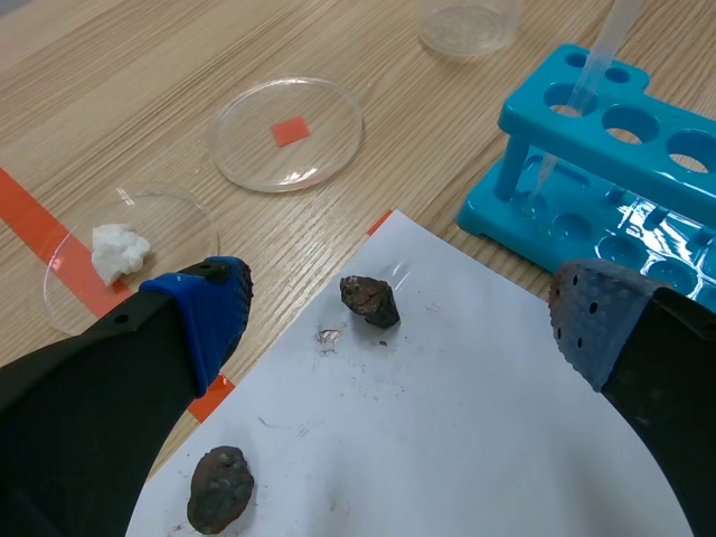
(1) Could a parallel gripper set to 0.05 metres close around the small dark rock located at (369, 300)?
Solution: yep
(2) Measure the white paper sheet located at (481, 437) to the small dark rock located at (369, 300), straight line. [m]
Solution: 0.070 metres
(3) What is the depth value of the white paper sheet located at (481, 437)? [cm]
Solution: 17.2 centimetres
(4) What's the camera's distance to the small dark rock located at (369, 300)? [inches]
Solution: 7.2 inches
